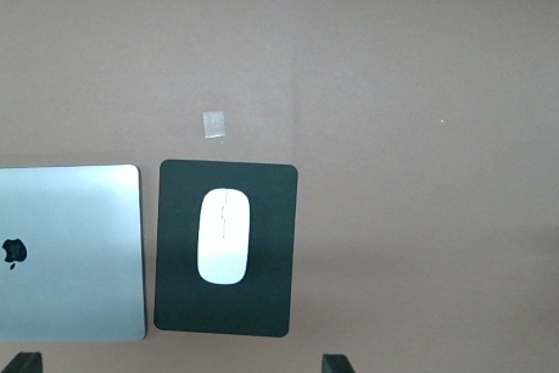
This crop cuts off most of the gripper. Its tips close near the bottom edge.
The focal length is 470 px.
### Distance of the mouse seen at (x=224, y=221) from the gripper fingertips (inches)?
16

